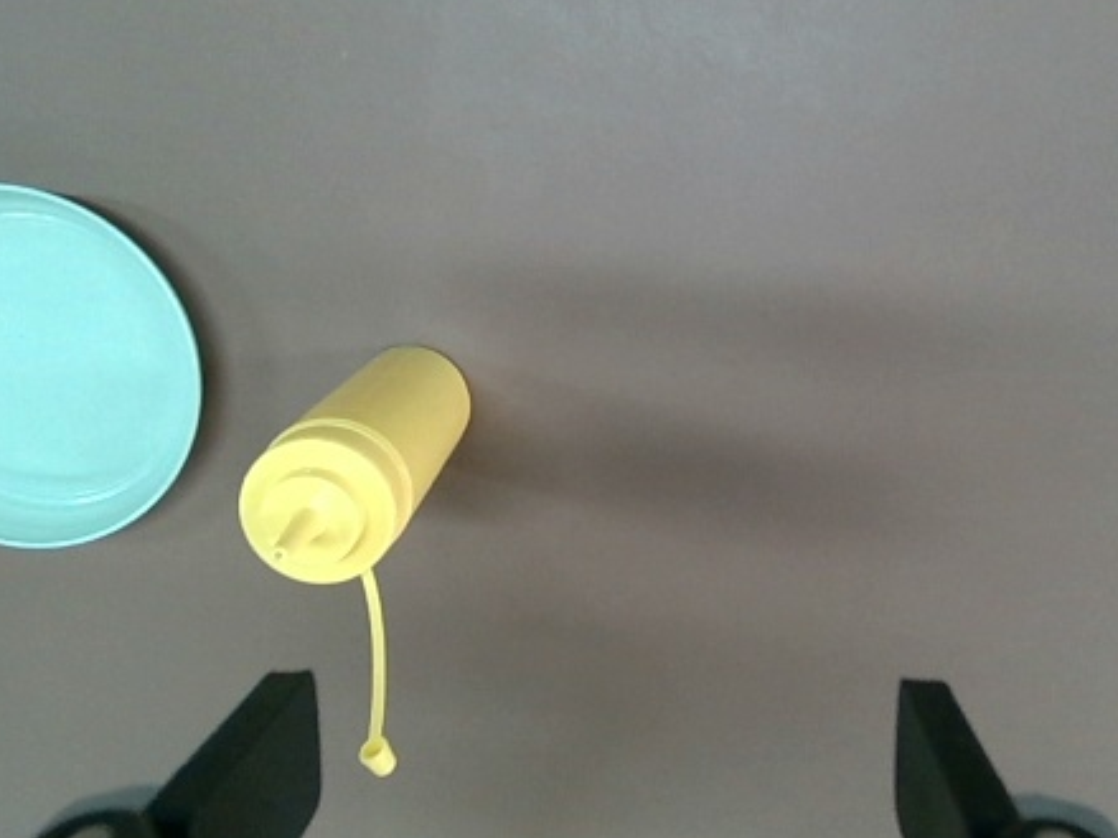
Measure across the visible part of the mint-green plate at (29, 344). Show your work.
True size ≈ 19.8 cm
Edge pixels: (31, 189), (31, 547)
Apparent size = 547 − 189 = 358 px
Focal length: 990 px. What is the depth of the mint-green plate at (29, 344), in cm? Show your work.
Depth = focal length × true size / apparent size = 990 × 19.8 / 358 = 54.8 cm
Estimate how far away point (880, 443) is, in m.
0.54
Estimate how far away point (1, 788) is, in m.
0.60
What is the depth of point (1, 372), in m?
0.54
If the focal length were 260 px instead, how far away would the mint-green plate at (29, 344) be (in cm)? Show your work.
Depth = focal length × true size / apparent size = 260 × 19.8 / 358 = 14.4 cm
